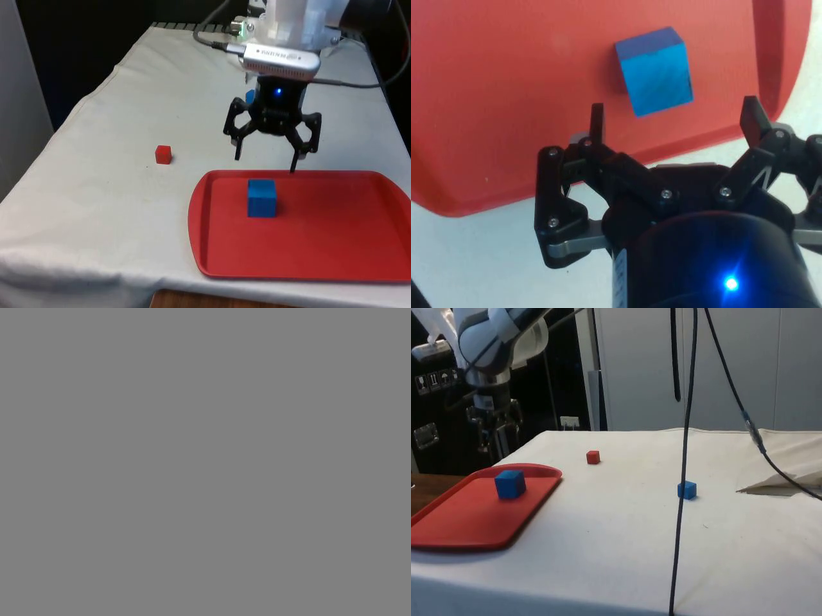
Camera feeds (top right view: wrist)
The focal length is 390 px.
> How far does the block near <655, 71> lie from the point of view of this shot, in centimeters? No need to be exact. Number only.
29
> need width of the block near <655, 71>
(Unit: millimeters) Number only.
50
